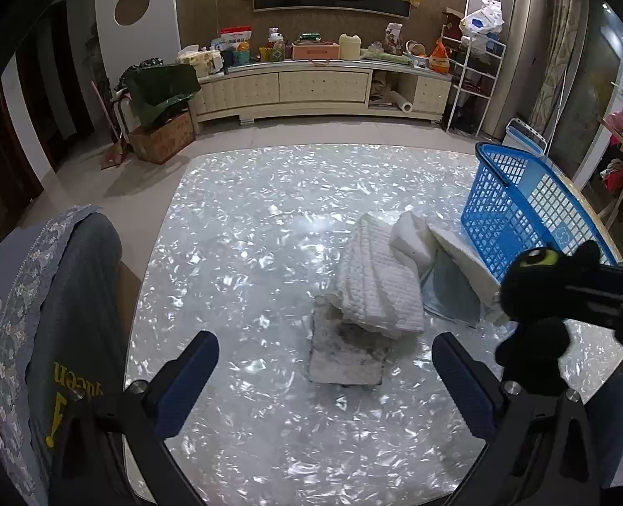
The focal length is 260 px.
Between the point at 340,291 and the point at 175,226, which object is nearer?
the point at 340,291

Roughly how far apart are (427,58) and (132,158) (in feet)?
6.846

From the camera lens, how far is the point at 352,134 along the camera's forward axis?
1.374 metres

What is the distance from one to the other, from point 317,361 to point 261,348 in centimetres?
6.3

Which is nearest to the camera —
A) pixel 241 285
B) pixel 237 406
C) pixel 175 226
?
pixel 237 406

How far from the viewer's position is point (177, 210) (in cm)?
37.0

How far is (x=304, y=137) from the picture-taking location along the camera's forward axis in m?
1.335

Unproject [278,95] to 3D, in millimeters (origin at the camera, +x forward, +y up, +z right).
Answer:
(1321, 951, -211)

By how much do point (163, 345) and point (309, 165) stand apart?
365mm

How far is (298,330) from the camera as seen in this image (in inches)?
10.20

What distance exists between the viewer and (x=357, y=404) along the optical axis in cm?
21.1

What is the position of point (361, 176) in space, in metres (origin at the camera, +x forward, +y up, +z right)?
(0.416, 0.131, 0.085)

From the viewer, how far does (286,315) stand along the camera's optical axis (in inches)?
10.61

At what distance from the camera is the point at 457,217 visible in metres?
0.362

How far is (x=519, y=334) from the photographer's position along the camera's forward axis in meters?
0.110

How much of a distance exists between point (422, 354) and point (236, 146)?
4.535ft

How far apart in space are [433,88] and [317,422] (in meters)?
1.872

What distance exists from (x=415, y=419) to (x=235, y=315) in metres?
0.222

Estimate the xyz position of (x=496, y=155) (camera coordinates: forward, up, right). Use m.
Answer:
(0.274, 0.143, 0.263)

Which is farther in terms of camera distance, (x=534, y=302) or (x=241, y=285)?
(x=241, y=285)

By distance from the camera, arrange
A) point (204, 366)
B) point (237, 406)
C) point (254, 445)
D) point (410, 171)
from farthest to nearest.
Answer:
point (410, 171), point (237, 406), point (254, 445), point (204, 366)

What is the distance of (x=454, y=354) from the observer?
81 millimetres

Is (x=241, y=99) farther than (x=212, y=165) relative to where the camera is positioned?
Yes
